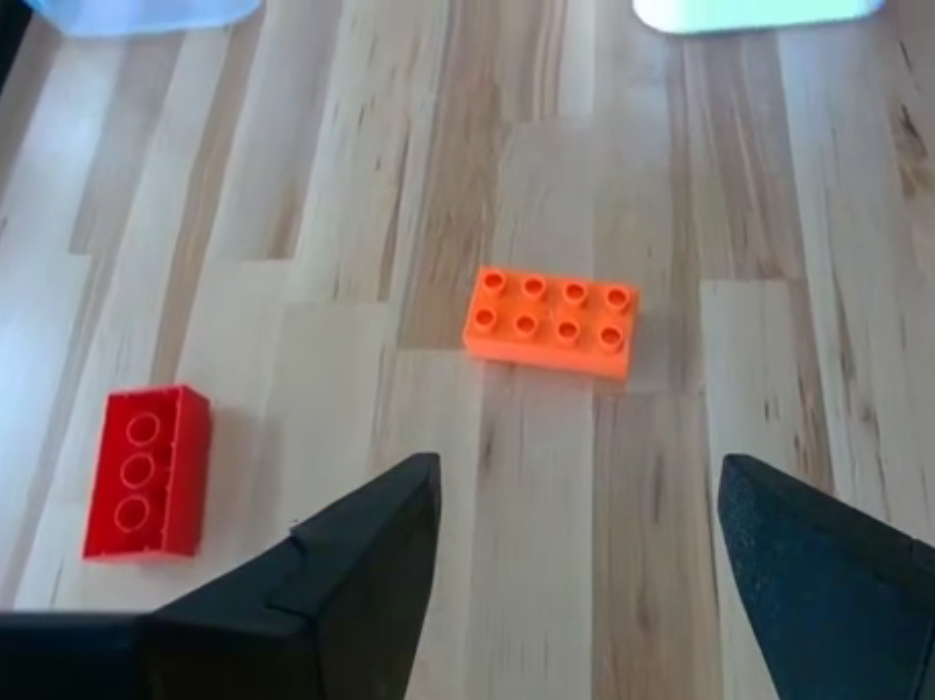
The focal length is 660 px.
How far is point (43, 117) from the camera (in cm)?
34.6
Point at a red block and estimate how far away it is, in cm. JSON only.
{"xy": [150, 470], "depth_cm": 25.2}
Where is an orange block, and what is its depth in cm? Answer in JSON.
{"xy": [552, 323], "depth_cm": 25.3}
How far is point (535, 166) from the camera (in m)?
0.304
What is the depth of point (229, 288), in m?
0.296
